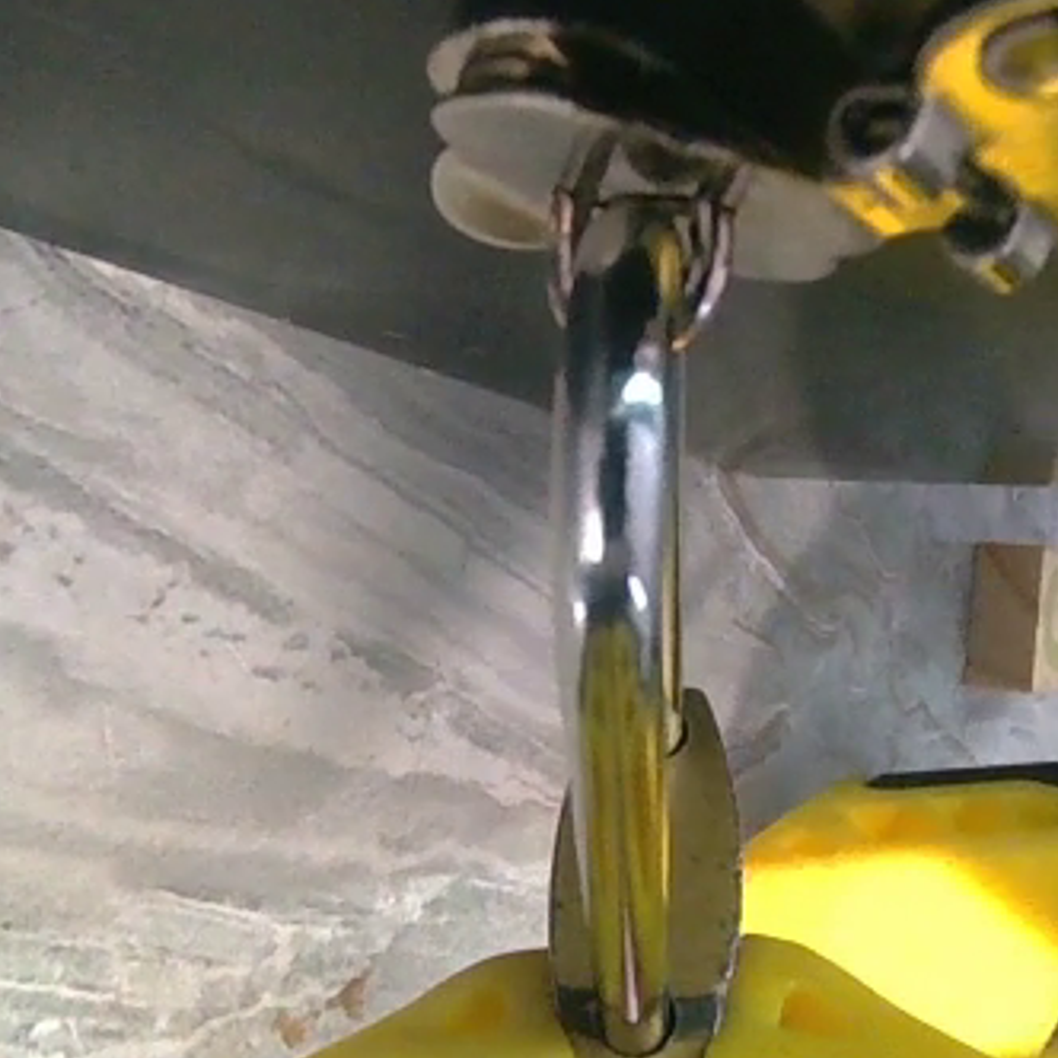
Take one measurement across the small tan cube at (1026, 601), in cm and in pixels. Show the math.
Actual span ≈ 2.9 cm
Edges: (1020, 694), (1031, 547)
Apparent span = √((1031 - 1020)² + (694 - 547)²) = 147 px
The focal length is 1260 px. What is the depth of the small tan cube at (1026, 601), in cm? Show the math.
Distance from the camera = focal length · actual span / apparent span = 1260 · 2.9 / 147 = 24.9 cm
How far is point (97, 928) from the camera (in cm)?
10.0
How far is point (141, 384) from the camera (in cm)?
10.0
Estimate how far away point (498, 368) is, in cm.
12.3
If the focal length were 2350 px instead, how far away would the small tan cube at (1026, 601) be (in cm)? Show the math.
Distance from the camera = focal length · actual span / apparent span = 2350 · 2.9 / 147 = 46.4 cm
